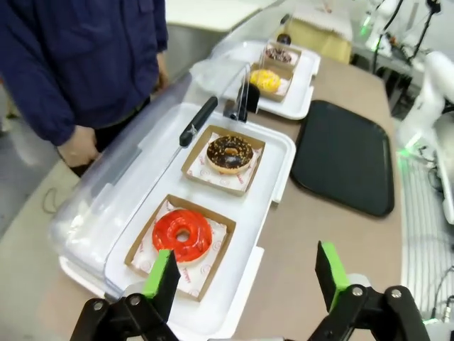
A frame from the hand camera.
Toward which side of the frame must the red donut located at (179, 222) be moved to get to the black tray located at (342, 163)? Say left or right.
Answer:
Right.
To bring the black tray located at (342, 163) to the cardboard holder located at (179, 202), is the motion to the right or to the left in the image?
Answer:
Left.
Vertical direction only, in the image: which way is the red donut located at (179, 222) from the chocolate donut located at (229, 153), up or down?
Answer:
Down.
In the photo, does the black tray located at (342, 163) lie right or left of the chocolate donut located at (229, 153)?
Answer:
Right.
